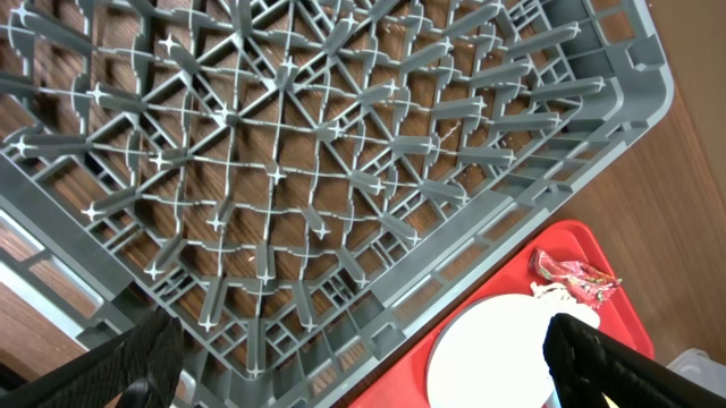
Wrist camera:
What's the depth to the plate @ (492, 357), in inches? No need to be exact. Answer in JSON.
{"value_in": 17}

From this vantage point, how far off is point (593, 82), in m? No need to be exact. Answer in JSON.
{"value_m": 0.31}

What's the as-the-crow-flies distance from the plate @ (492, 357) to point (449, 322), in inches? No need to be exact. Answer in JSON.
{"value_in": 3}

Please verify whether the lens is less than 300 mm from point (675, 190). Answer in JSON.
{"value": false}

